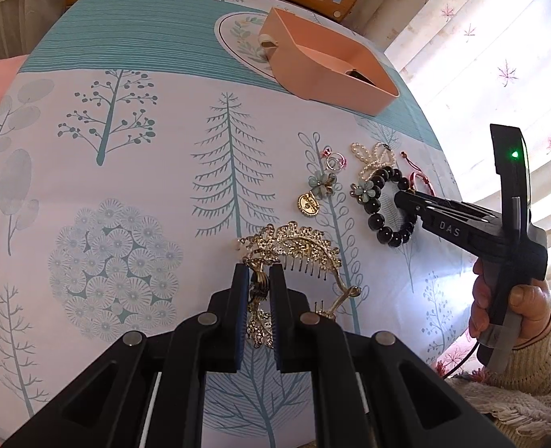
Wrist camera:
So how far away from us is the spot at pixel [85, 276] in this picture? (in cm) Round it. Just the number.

11

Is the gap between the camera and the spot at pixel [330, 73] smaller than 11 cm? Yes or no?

No

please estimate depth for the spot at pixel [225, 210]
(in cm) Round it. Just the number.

16

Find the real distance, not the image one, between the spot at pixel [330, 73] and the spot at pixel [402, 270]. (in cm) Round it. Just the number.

21

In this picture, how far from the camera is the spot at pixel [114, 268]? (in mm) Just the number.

122

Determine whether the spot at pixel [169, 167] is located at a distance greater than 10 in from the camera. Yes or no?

No

